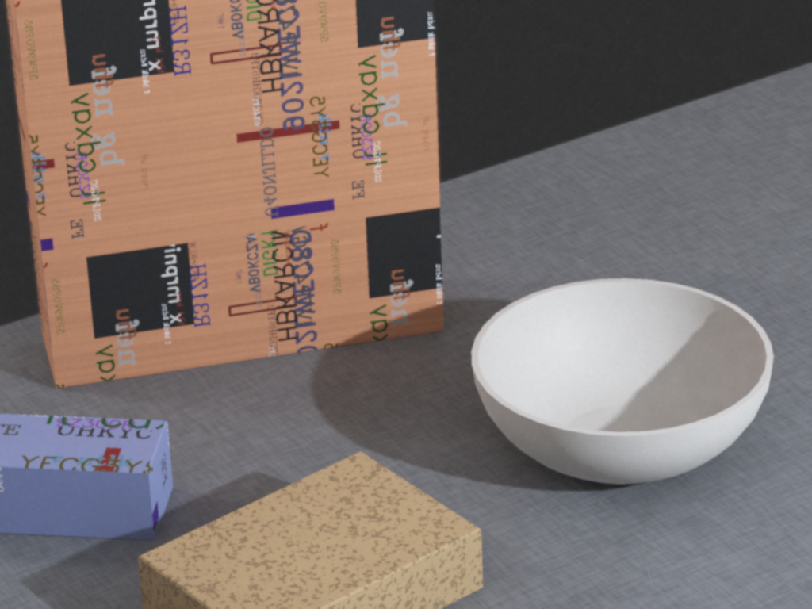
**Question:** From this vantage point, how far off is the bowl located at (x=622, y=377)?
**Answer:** 4.8 ft

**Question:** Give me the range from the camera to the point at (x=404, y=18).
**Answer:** 4.7 ft

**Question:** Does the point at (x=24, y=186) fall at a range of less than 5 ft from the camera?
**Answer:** no

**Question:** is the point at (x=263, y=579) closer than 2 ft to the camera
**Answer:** no

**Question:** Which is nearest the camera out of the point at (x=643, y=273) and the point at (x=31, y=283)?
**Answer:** the point at (x=643, y=273)

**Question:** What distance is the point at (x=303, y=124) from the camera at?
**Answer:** 4.8 ft

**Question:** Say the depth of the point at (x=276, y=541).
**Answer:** 4.3 ft

